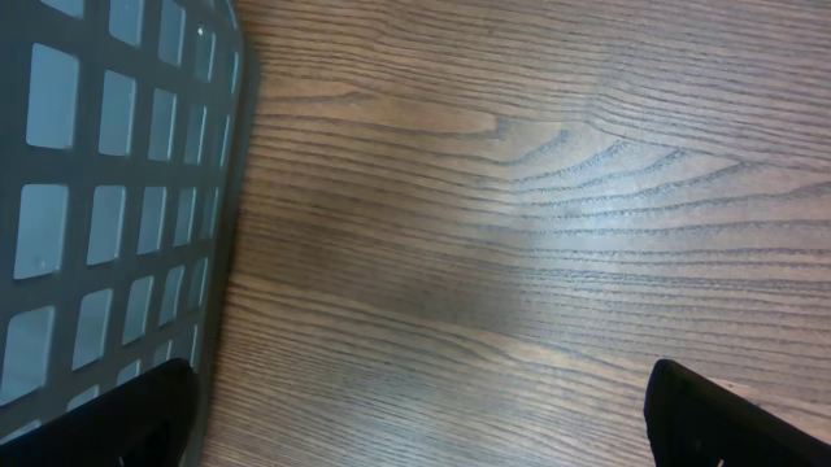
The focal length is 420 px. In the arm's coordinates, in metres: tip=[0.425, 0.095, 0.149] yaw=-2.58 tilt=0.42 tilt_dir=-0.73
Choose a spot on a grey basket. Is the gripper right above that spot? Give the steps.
Grey basket: pixel (105, 195)
Where the gripper would land: (447, 278)
Gap right in the picture: about -0.109 m
Gap up in the picture: about 0.043 m
Picture right, in the arm's axes = (cos(yaw), sin(yaw)) = (cos(-2.58), sin(-2.58)) = (-0.846, -0.533)
Picture up, in the arm's axes = (-sin(yaw), cos(yaw)) = (0.533, -0.846)
Move = gap right * picture right + gap up * picture up = -0.109 * (-0.846, -0.533) + 0.043 * (0.533, -0.846) = (0.115, 0.022) m
Goal = tip + move = (0.425, 0.095) + (0.115, 0.022) = (0.540, 0.117) m
Length of the move = sqrt(0.115^2 + 0.022^2) = 0.117 m
Lined up (within 0.02 m)? 0.117 >= 0.02, so no
